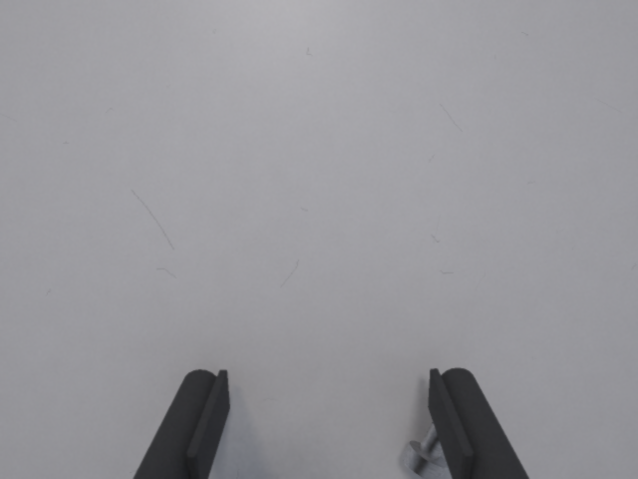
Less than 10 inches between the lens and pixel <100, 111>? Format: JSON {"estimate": true}
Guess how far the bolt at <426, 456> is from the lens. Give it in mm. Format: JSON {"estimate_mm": 128}
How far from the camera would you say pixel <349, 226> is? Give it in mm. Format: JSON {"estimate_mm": 130}
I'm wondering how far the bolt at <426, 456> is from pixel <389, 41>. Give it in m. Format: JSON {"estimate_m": 0.111}
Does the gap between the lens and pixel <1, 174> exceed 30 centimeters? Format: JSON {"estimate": false}
